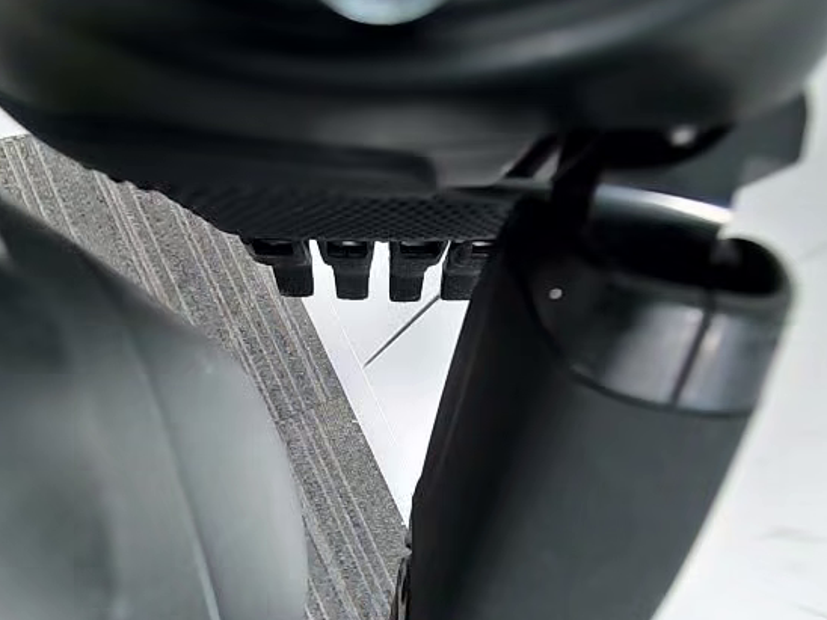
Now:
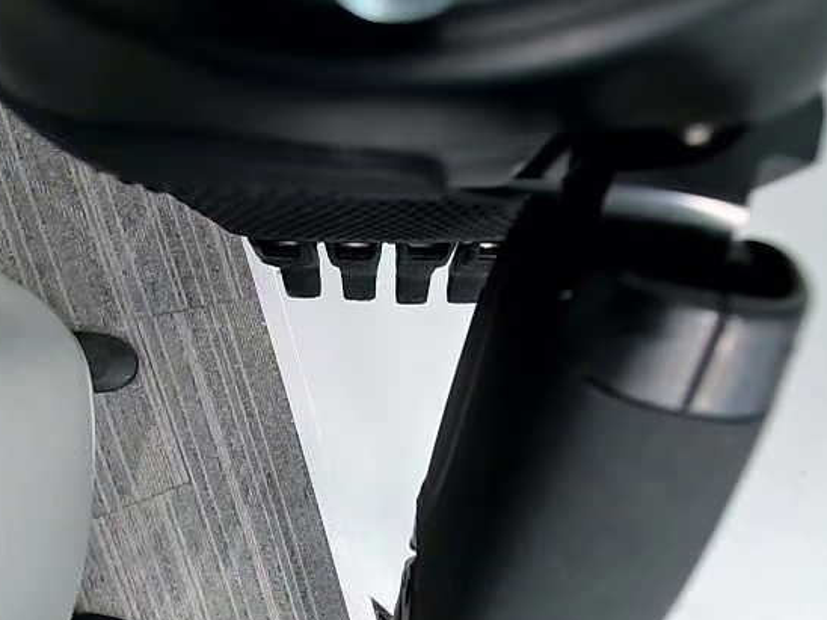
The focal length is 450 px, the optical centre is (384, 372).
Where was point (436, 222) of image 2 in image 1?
on the gripper
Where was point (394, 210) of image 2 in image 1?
on the gripper
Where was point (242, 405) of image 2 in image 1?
[347, 515]
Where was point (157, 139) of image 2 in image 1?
on the gripper
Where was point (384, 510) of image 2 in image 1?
out of view
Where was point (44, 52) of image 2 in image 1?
on the gripper
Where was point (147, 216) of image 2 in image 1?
[229, 338]
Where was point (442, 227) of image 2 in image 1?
on the gripper
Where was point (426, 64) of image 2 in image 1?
on the gripper
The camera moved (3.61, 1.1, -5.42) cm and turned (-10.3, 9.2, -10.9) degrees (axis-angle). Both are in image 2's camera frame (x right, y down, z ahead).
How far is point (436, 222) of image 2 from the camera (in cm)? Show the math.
Same point in image 1: it moves with the camera, so can't triangulate
Estimated depth ≈ 7.5 cm
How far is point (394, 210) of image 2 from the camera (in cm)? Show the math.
Same point in image 1: it moves with the camera, so can't triangulate
Estimated depth ≈ 7.2 cm
